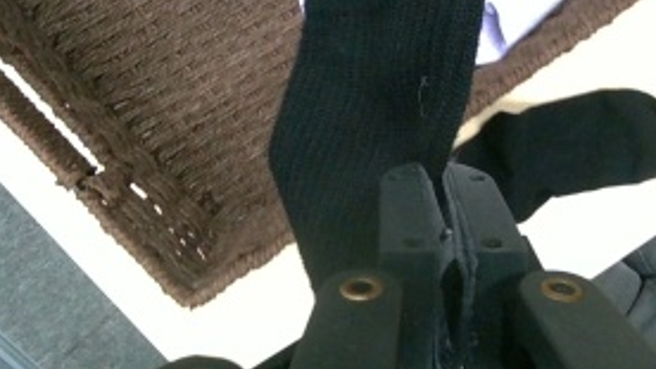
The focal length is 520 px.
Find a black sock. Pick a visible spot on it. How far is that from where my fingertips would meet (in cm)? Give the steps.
Where the fingertips would meet: at (427, 208), depth ~ 11.4 cm
Black sock: at (588, 144), depth ~ 41.0 cm
Forward = object depth - fingertip depth = 41.0 - 11.4 = 29.6 cm
Right of the fingertips ~ 15.3 cm
Down from the fingertips ~ -3.1 cm
Total distance = sqrt(forward**2 + right**2 + down**2) = sqrt(29.6**2 + 15.3**2 + (-3.1)**2) = 33.5 cm
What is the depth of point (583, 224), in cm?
43.1
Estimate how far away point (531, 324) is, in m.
0.07
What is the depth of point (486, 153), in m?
0.40
